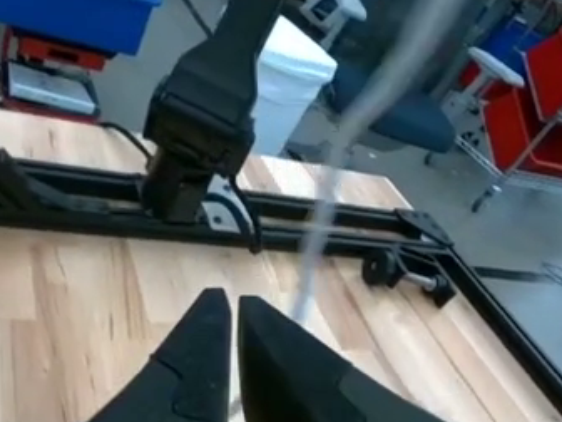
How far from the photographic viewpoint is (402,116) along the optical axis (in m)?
2.021

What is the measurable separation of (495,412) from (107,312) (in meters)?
0.361

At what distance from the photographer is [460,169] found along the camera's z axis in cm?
337.8

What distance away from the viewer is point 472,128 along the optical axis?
3.288 metres

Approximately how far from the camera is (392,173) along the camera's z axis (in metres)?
2.923

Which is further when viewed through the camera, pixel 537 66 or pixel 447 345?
pixel 537 66

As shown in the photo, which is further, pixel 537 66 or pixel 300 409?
pixel 537 66

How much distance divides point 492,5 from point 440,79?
3.192 ft

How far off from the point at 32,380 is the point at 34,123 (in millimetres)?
314

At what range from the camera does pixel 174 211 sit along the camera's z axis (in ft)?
1.569

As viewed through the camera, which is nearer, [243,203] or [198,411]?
[198,411]

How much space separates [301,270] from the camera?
55.3 centimetres

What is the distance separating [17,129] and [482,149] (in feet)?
9.914

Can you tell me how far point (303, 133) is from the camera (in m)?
2.397

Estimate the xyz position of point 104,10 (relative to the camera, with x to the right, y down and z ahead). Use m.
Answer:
(-0.560, -0.634, 1.653)

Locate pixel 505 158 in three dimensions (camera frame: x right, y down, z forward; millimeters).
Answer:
(1110, -264, 2984)

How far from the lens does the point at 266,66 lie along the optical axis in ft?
5.286

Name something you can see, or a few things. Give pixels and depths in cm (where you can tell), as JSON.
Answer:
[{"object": "black frame rail", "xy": [64, 185], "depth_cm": 46.3}, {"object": "blurred pale strand", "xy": [328, 186]}]
